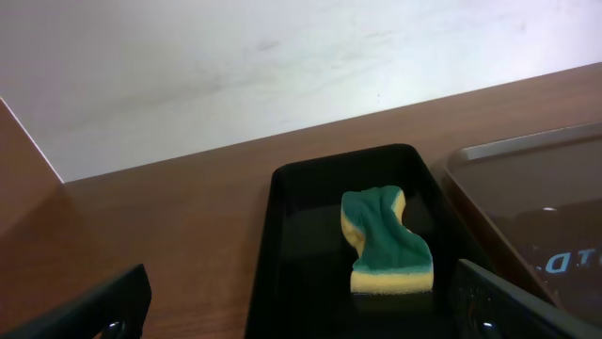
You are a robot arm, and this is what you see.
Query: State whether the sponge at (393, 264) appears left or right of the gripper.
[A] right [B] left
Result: A
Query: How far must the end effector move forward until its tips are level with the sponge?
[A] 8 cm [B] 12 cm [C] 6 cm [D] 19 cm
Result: B
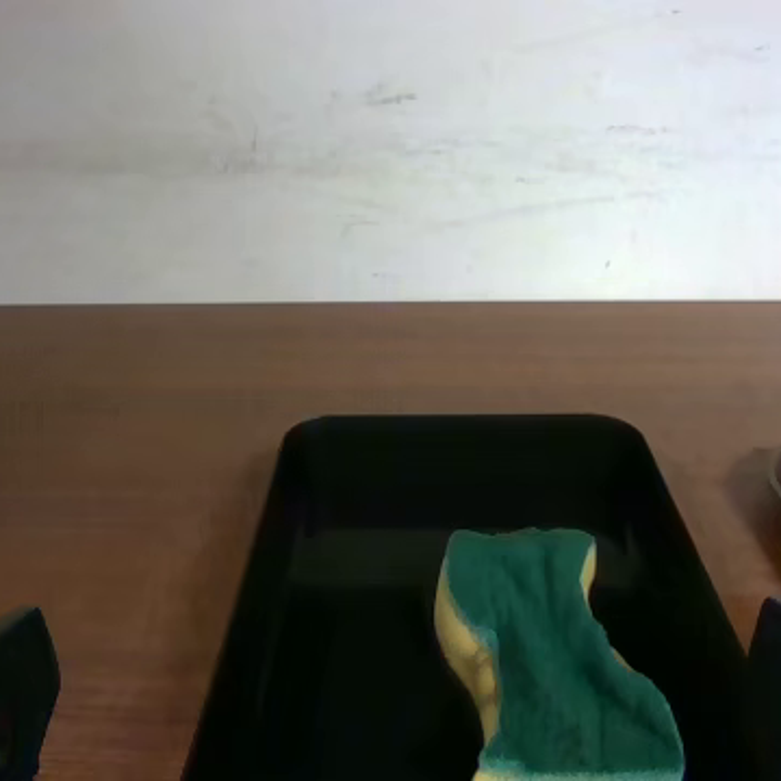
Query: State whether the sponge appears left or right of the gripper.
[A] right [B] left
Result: A
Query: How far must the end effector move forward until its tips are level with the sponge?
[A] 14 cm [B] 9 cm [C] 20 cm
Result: B
